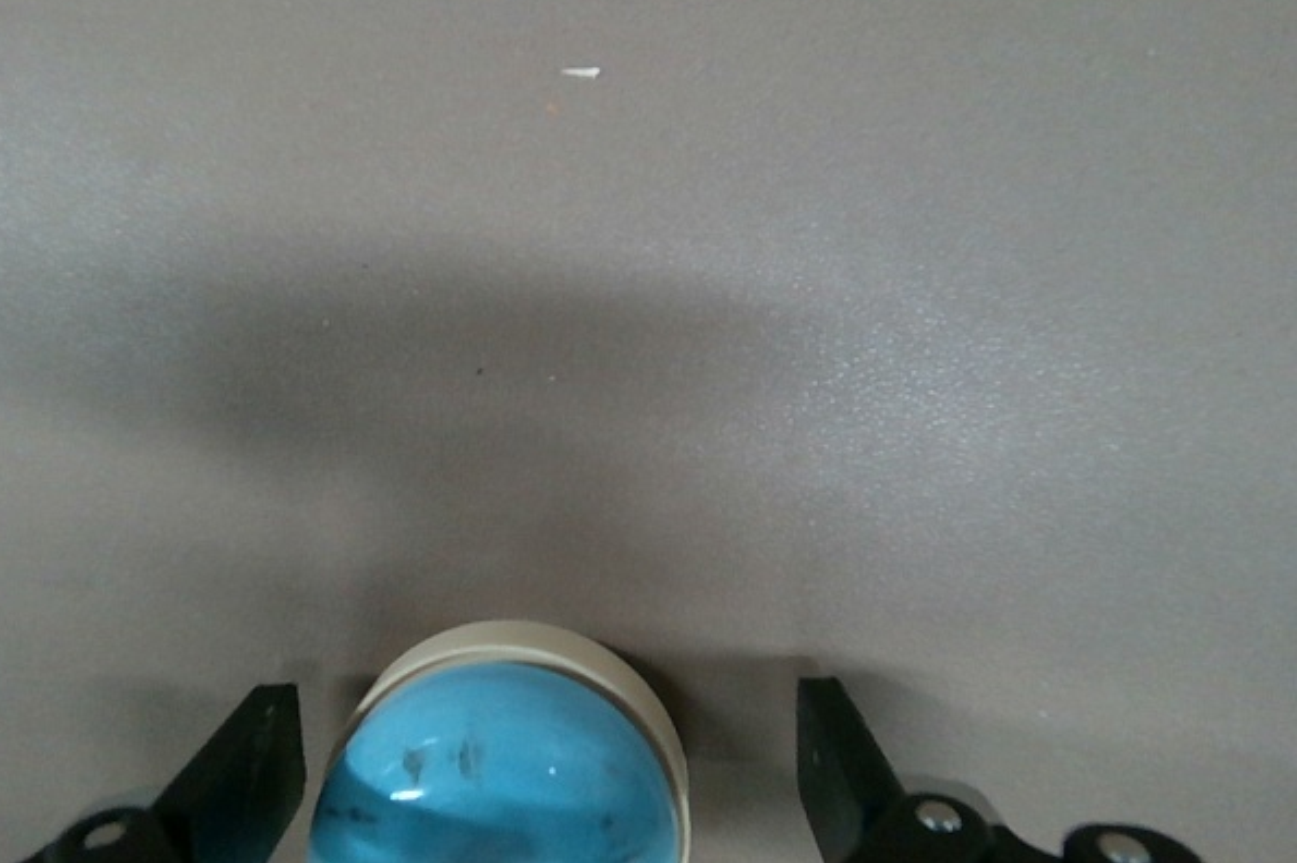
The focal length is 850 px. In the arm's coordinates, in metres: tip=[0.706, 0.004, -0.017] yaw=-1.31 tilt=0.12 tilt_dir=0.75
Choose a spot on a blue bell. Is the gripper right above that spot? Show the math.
Blue bell: at (500, 770)
Spot straight below the gripper: (548, 696)
Gap right in the picture ≈ -0.002 m
Gap up in the picture ≈ 0.006 m, after correcting for the viewing angle (in raw pixels, the point is below the landing spot)
Picture right, in the arm's axes = (cos(yaw), sin(yaw)) = (cos(-1.31), sin(-1.31)) = (0.258, -0.966)
Picture up, in the arm's axes = (-sin(yaw), cos(yaw)) = (0.966, 0.258)
Move = gap right × picture right + gap up × picture up = -0.002 × (0.258, -0.966) + 0.006 × (0.966, 0.258) = (0.005, 0.003) m
New position = tip + move = (0.706, 0.004) + (0.005, 0.003) = (0.711, 0.007) m
Length of the move = √(0.005² + 0.003²) = 0.006 m
Lined up (within 0.02 m)? 0.006 < 0.02, so yes
